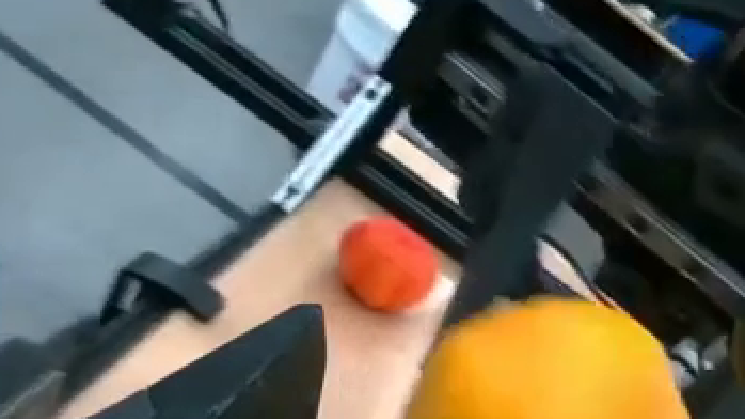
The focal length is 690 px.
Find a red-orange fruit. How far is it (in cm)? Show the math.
Location: (391, 268)
Opposite edges: (350, 228), (422, 301)
Apparent size = √((422 − 350)² + (301 − 228)²) = 103 px
Physical size ≈ 7.8 cm
Depth = focal length × physical size ÷ apparent size = 690 × 7.8 ÷ 103 = 52.3 cm
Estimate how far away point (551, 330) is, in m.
0.12
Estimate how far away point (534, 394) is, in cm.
10.6
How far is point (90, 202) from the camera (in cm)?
160.5
